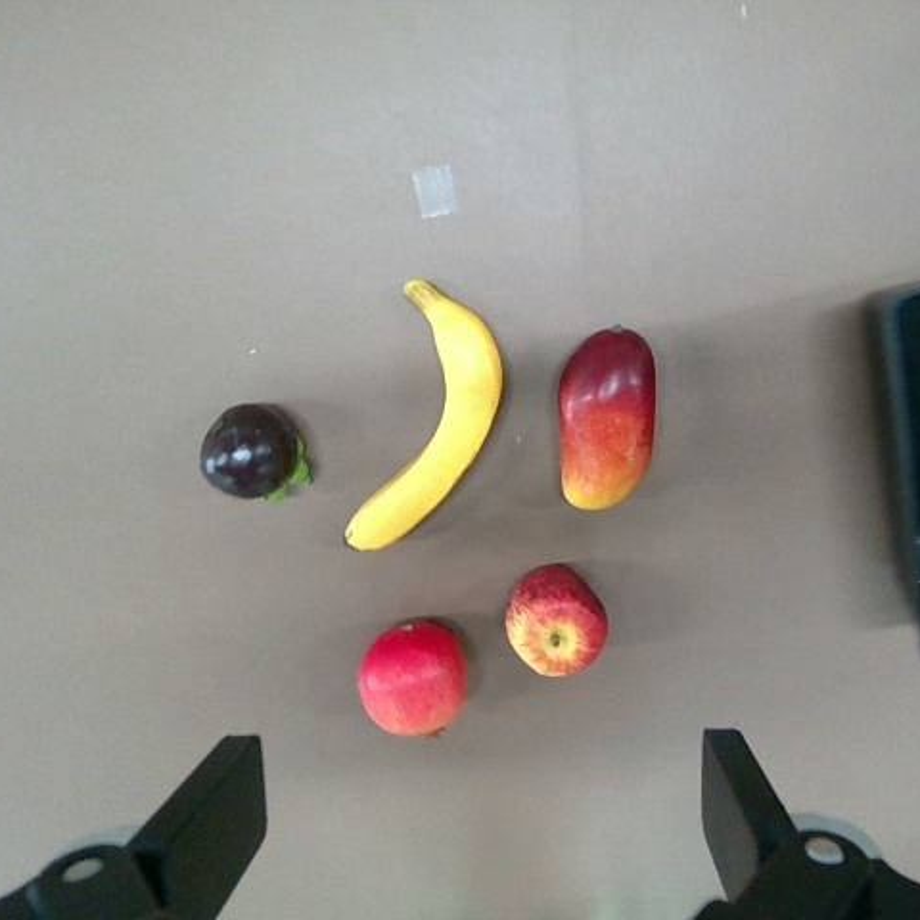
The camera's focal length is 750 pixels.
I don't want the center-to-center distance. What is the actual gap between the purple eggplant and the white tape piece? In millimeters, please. 155 mm
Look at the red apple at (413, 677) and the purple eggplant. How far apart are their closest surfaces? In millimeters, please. 118 mm
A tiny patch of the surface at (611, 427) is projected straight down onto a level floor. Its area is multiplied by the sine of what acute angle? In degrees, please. 85°
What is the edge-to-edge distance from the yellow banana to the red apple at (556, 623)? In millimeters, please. 78 mm
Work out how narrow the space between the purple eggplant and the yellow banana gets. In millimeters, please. 36 mm
